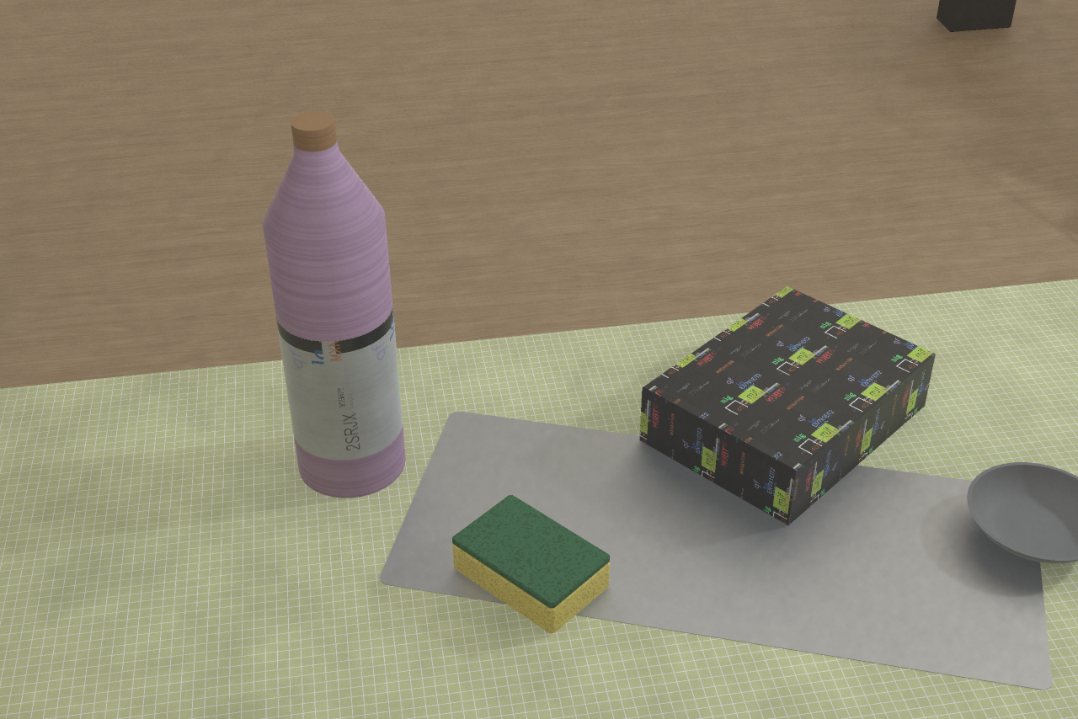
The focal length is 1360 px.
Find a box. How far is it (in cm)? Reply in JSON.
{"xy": [785, 402], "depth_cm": 109.3}
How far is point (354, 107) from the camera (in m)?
3.48
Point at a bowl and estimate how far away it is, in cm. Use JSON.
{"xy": [1028, 510], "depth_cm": 106.8}
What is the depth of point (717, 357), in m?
1.14
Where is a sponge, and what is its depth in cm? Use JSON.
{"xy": [531, 562], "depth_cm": 98.5}
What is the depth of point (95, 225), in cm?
302.2
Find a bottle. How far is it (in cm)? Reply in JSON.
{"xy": [335, 317], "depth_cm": 98.7}
